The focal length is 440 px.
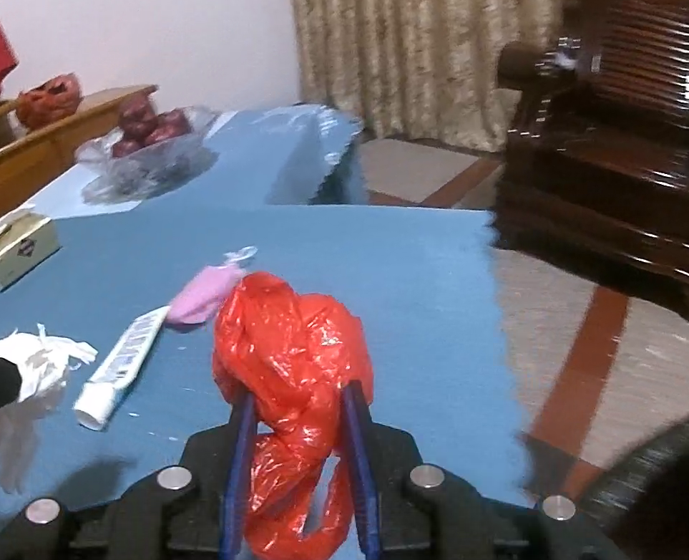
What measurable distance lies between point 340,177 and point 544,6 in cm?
134.2

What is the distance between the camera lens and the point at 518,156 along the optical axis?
3.845 feet

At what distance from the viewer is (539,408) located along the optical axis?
0.85 metres

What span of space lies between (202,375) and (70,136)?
1.26m

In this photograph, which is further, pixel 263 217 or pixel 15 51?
pixel 15 51

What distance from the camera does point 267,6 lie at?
2099 mm

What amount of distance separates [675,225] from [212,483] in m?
1.28

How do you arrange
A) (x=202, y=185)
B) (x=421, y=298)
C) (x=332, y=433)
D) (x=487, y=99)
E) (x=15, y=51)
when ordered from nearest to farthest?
(x=332, y=433) → (x=421, y=298) → (x=202, y=185) → (x=15, y=51) → (x=487, y=99)

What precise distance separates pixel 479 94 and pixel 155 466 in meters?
2.13

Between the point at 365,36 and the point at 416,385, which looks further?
the point at 365,36

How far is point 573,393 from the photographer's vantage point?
86.9 cm

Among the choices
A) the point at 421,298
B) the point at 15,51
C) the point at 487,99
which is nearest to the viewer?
the point at 421,298

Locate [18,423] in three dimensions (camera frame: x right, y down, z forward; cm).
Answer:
(-13.3, 6.0, 13.8)

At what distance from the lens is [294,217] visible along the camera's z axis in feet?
1.67

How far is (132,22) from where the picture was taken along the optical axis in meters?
1.53

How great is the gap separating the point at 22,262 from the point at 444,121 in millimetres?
2064

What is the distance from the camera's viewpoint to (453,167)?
1.92 metres

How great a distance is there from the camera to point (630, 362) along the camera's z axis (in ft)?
2.99

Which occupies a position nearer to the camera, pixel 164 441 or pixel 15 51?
pixel 164 441

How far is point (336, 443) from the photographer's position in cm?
11.3

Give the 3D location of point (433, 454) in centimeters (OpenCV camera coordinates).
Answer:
(5.9, 11.1, 26.5)

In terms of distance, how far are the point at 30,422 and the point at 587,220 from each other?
50.50 inches

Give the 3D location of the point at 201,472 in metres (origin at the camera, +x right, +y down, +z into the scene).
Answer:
(-0.028, 0.038, 0.078)
